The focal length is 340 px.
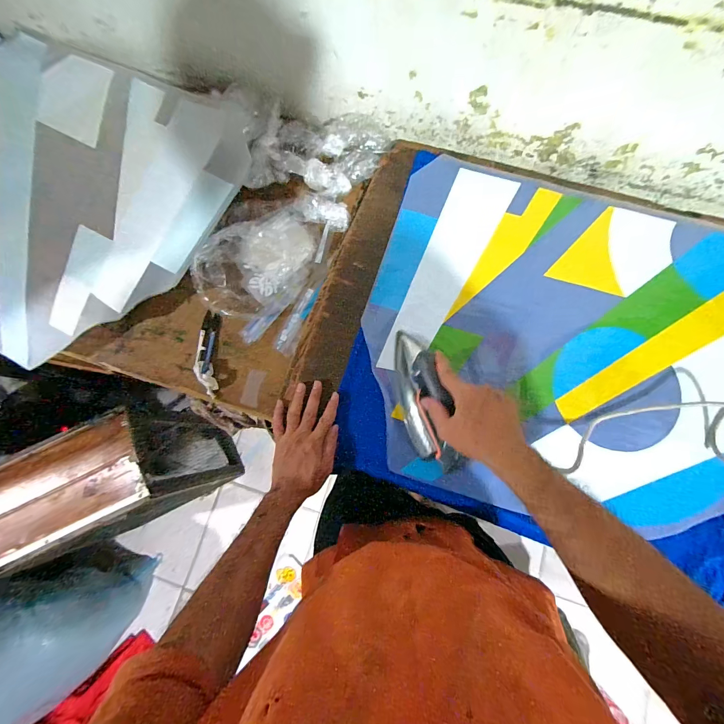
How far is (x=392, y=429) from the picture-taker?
0.547m

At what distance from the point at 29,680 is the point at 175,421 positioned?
79.1 centimetres

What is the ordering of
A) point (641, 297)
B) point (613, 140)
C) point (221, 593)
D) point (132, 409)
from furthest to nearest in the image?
1. point (132, 409)
2. point (641, 297)
3. point (613, 140)
4. point (221, 593)

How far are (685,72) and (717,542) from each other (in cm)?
64.2

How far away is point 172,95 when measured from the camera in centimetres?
67.2

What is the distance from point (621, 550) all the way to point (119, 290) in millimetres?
769

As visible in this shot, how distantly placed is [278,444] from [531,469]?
0.365 m

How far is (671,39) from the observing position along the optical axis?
1.409 feet

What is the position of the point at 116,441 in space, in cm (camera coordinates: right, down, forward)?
(-60.3, 19.6, 83.9)

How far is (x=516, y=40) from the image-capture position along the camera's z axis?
0.482m

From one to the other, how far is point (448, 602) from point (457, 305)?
0.437m

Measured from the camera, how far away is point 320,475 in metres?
0.513

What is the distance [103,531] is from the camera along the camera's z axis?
113.6 cm

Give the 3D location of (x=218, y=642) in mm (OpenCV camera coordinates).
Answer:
(-147, 286, 346)

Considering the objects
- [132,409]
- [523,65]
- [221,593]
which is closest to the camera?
[221,593]

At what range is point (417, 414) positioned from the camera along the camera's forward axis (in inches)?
20.99

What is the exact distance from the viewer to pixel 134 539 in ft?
4.061

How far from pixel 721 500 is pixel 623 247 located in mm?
422

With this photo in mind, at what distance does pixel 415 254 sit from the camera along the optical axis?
61.3 centimetres

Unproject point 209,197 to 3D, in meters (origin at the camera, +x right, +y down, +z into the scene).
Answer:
(-0.275, -0.296, 0.618)

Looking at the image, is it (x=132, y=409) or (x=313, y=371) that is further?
(x=132, y=409)

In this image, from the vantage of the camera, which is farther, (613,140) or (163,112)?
(163,112)
